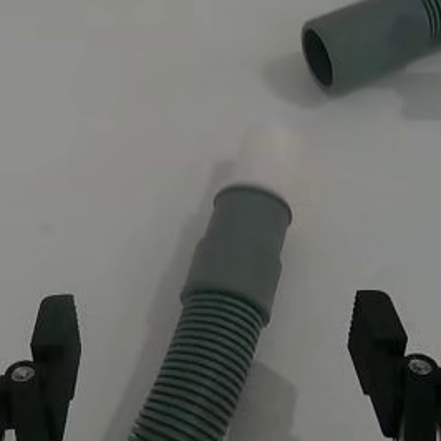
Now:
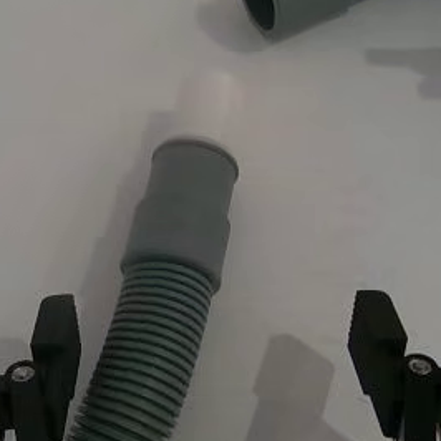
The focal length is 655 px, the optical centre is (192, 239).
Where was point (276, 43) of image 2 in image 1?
[338, 98]
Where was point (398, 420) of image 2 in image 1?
on the gripper
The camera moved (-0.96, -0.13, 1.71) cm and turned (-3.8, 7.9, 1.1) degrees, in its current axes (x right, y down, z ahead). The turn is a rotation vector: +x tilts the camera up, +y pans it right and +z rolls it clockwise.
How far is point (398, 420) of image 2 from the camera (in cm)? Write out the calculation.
In image 1: it moves with the camera, so can't triangulate
Estimated depth ≈ 12.9 cm
